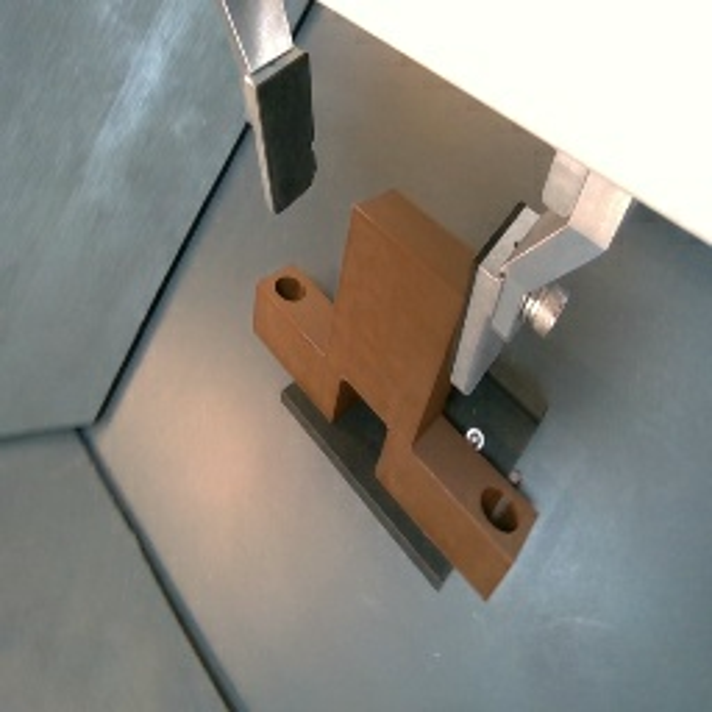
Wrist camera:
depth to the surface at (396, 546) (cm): 25.9
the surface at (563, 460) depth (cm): 23.2
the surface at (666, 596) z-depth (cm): 20.8
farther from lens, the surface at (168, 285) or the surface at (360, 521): surface at (168, 285)
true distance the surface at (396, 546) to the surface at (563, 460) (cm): 10.1
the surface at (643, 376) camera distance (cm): 22.2
